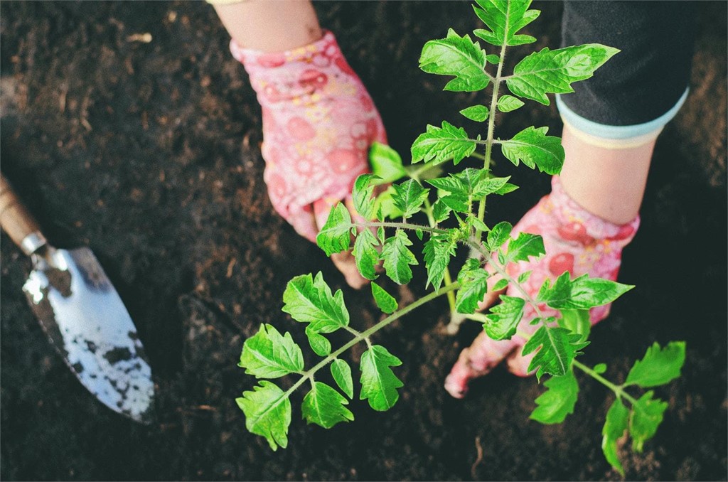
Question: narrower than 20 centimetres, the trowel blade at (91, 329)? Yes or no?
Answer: yes

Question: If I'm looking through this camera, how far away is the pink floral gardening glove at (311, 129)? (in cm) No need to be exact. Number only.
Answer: 75

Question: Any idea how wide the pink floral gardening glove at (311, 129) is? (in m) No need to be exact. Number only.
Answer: 0.10

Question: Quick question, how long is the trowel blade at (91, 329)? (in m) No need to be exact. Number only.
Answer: 0.17

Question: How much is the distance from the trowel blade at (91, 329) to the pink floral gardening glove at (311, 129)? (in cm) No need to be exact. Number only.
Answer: 25

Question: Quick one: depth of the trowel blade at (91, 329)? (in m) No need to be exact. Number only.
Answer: 0.77

